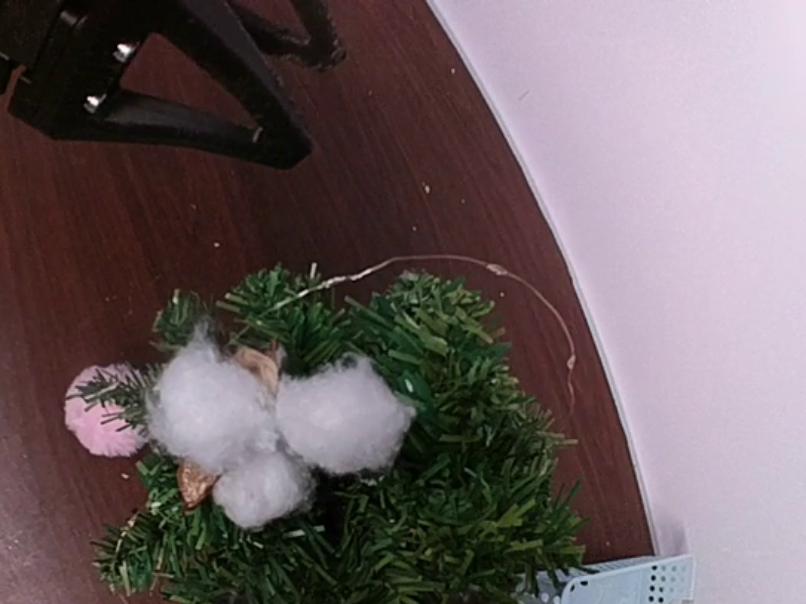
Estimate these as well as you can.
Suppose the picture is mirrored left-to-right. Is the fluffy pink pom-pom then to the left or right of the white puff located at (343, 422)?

right

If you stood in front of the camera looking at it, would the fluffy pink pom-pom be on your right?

yes

